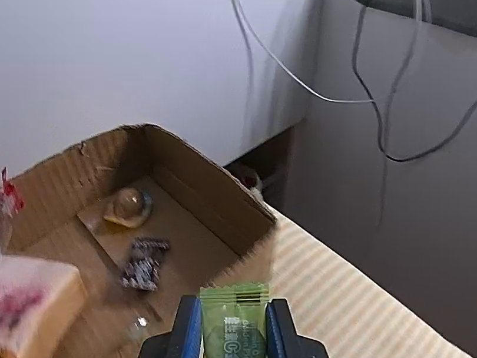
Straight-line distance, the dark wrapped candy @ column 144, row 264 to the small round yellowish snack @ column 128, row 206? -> approx. 6.1 cm
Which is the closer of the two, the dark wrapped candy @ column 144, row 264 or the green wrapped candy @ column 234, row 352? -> the green wrapped candy
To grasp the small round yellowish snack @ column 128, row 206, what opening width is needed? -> approx. 3.3 cm
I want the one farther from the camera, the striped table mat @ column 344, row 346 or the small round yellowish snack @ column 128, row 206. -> the small round yellowish snack
